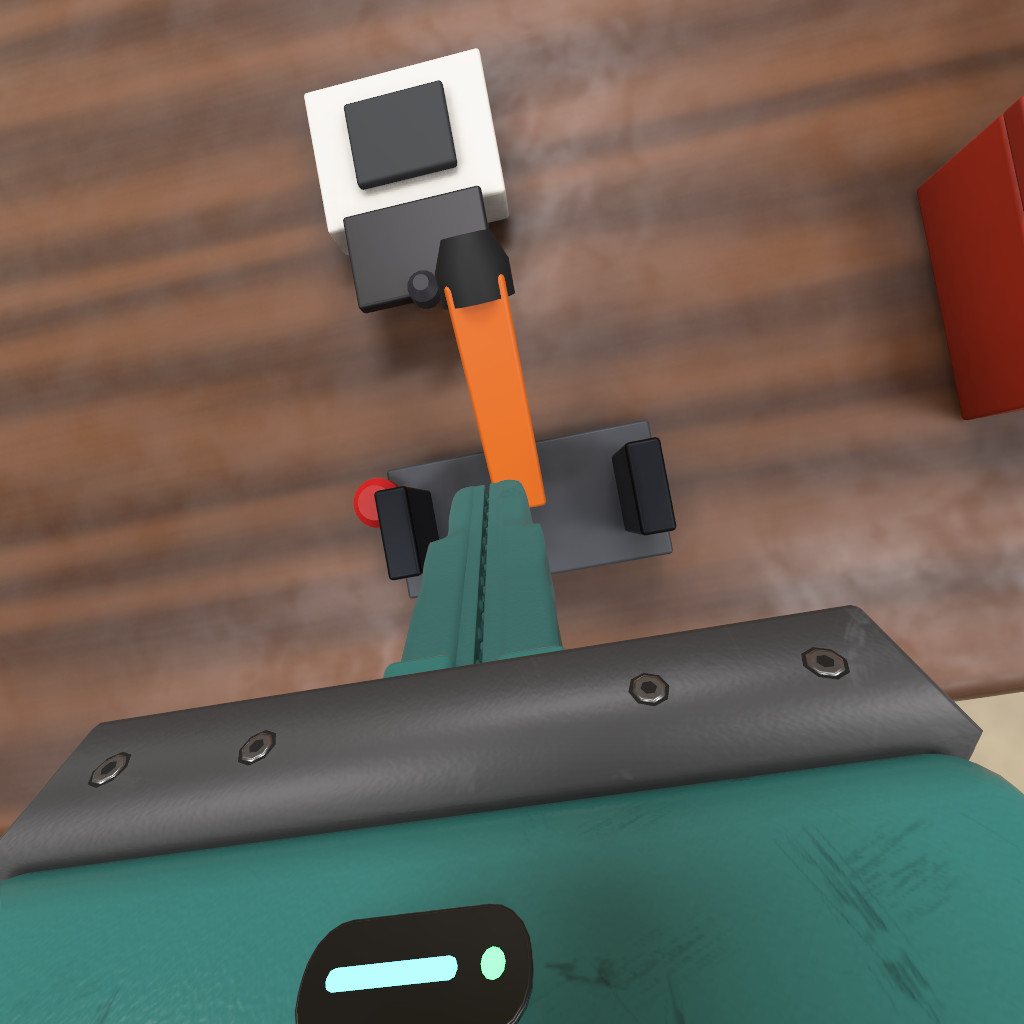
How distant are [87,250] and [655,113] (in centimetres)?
35.6

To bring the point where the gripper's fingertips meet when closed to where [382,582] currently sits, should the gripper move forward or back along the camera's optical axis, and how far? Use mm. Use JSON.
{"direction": "forward", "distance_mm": 129}

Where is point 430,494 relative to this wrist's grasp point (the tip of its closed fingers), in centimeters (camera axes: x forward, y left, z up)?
(9.3, 3.7, 0.9)

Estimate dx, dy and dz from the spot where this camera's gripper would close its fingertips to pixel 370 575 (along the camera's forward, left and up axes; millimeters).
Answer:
(129, 79, -39)

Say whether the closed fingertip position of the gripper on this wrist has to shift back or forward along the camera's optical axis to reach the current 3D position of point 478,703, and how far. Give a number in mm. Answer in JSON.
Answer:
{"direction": "back", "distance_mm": 92}

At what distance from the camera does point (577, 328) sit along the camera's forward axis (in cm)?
27.3

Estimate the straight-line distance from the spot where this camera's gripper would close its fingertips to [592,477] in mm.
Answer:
103

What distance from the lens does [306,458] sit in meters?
0.28

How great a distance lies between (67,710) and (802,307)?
1.654ft

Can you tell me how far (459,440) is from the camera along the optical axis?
0.912 ft

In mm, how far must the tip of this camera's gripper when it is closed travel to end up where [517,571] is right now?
51

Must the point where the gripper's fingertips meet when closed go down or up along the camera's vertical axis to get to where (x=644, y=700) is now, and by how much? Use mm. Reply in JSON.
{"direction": "down", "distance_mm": 23}

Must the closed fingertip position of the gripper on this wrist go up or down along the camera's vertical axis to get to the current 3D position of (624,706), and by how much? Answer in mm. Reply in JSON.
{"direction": "down", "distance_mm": 24}

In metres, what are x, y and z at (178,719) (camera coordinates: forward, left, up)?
(0.068, 0.048, -0.030)

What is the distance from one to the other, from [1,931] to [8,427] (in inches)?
15.10

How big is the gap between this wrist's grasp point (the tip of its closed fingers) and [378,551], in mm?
151

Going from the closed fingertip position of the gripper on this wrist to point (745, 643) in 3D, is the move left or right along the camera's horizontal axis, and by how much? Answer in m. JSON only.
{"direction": "right", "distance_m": 0.036}

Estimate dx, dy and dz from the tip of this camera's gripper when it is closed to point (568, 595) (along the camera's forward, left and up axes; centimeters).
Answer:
(12.0, -3.9, -4.9)

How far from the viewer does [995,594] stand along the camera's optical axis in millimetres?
255

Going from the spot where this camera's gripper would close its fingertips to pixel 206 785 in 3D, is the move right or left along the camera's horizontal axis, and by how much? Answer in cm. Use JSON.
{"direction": "left", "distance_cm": 3.1}
